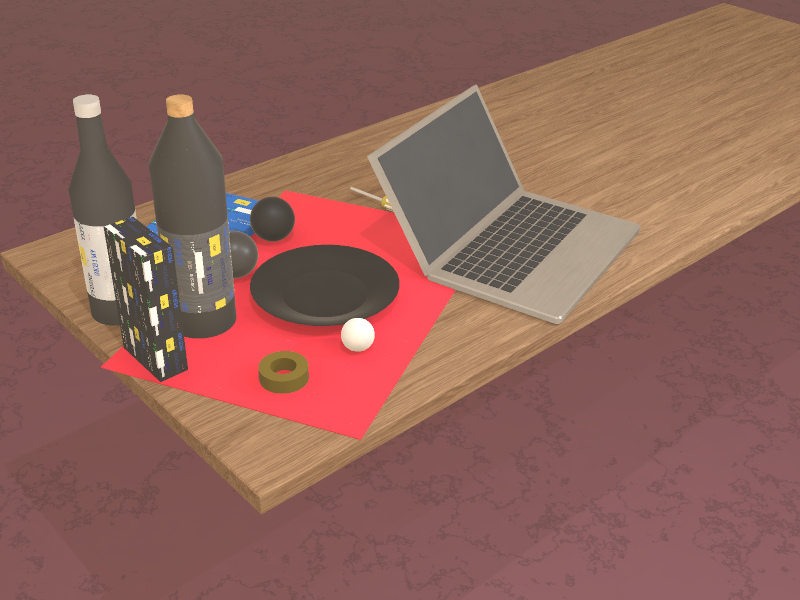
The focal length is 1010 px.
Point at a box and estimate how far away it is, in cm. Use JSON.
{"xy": [147, 297], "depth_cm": 116.9}
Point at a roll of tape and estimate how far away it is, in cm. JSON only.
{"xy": [283, 380], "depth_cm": 121.5}
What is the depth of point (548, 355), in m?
2.457
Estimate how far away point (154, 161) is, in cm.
119.7
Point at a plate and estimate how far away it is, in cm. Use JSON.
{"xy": [324, 285], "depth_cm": 141.6}
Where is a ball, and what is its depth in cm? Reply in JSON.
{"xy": [357, 334], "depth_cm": 127.0}
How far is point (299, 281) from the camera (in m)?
1.424
